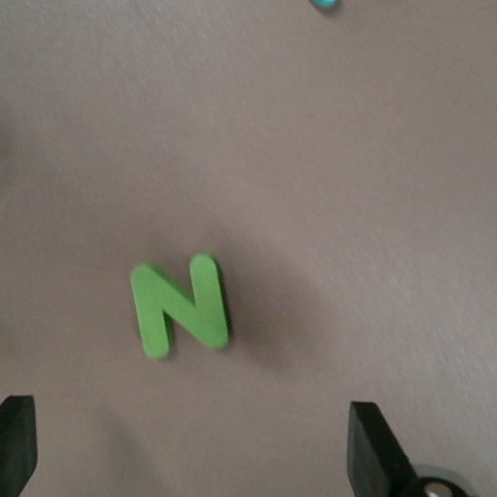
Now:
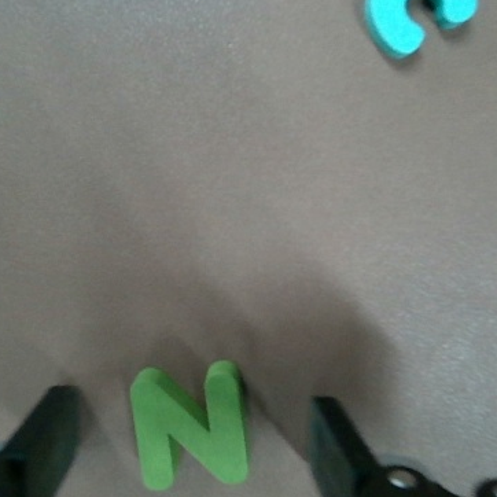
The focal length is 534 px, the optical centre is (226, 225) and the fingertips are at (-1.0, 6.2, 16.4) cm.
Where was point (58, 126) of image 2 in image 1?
[65, 76]
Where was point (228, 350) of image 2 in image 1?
[208, 244]
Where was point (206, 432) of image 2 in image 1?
[193, 307]
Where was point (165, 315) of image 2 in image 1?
[155, 219]
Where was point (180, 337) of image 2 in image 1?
[168, 237]
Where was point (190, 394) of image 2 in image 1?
[178, 278]
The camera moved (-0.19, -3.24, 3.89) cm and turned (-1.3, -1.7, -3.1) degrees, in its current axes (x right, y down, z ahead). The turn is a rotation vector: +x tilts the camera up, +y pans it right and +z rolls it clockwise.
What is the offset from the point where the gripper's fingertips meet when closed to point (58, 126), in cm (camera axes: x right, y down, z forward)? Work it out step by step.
Match in image 1: (65, 76)
Lens distortion: small
Corrected for the turn = (65, 76) rotated by (1.3, 1.7, 3.1) degrees = (90, 56)
Parallax in y = 56 − 126 = -70 px
Pixels from centre = 56 − 225 = -169 px
Depth = (focal length × move down − pixels from centre × move ahead) ÷ parallax = (534 × (-3.24) − (-169) × 3.89) ÷ (-70) = (-1730.16 − (-657.41)) ÷ (-70) = -1072.75 ÷ (-70) = 15.3 cm
Right of the camera = (x − centre x) × depth ÷ focal length = (58 − 226) × 15.3 ÷ 534 = -4.8 cm
Down from the camera = (y − centre y) × depth ÷ focal length = (126 − 225) × 15.3 ÷ 534 = -2.8 cm
Offset = (right, down, depth) − fingertips = (-4.8, -2.8, 15.3) − (-1.0, 6.2, 16.4) = (-3.8, -9.0, -1.1) cm
Would closing now pinch that exact spot? no
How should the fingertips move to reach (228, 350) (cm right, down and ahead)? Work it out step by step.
Match in image 1: (208, 244)
Lens distortion: small
Corrected for the turn = (208, 244) rotated by (1.3, 1.7, 3.1) degrees = (223, 231)
Parallax in y = 231 − 350 = -119 px
Pixels from centre = 231 − 225 = 6 px
Depth = (focal length × move down − pixels from centre × move ahead) ÷ parallax = (534 × (-3.24) − 6 × 3.89) ÷ (-119) = (-1730.16 − 23.34) ÷ (-119) = -1753.5 ÷ (-119) = 14.7 cm
Right of the camera = (x − centre x) × depth ÷ focal length = (228 − 226) × 14.7 ÷ 534 = 0.1 cm
Down from the camera = (y − centre y) × depth ÷ focal length = (350 − 225) × 14.7 ÷ 534 = 3.4 cm
Offset = (right, down, depth) − fingertips = (0.1, 3.4, 14.7) − (-1.0, 6.2, 16.4) = (1.1, -2.8, -1.7) cm
Would closing now pinch that exact spot? no
